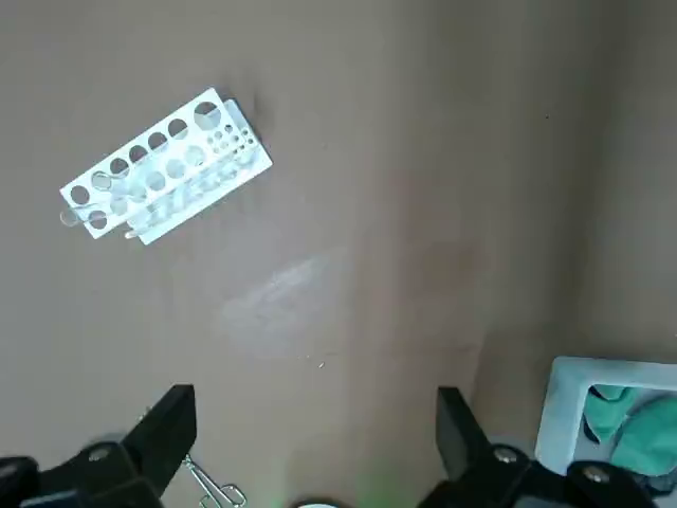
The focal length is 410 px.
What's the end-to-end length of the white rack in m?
Around 0.240 meters, longest side.
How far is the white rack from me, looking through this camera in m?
Estimated at 0.474 meters.
